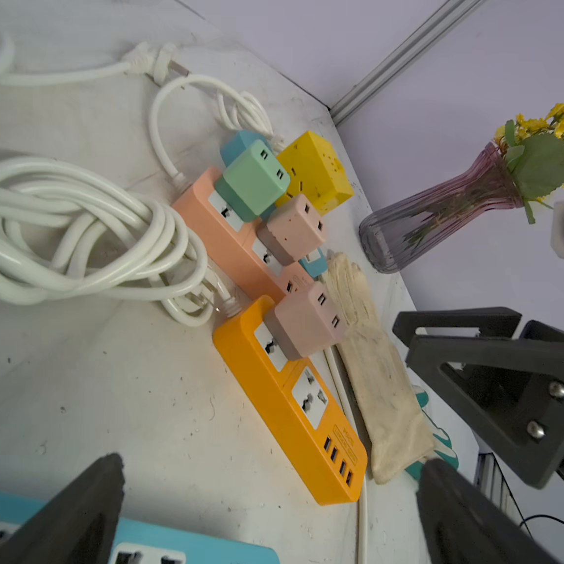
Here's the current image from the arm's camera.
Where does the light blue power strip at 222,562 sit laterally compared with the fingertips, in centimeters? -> Approximately 2.5 cm to the left.
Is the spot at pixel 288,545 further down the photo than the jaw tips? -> Yes.
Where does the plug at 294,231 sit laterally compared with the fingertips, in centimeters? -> Approximately 1.6 cm to the right.
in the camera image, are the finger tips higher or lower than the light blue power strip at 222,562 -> In the camera image, the finger tips appear higher than the light blue power strip at 222,562.
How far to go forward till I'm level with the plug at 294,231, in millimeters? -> Looks like 199 mm.
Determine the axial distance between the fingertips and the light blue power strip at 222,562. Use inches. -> Looks like 0.9 in.
